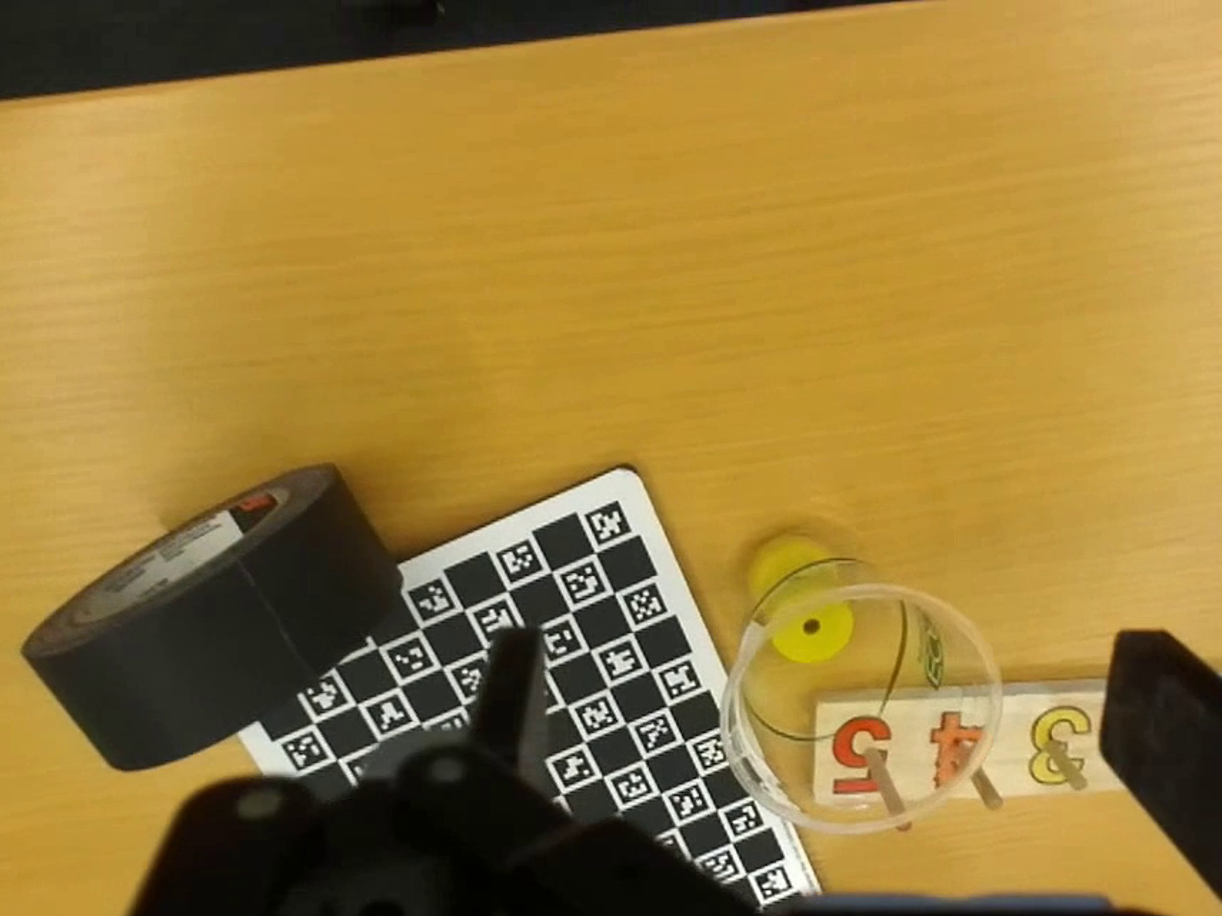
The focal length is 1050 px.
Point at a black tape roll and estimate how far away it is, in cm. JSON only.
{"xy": [212, 615], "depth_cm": 32.5}
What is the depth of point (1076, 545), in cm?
45.2
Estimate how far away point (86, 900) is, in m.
0.499
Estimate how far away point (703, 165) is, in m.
0.392
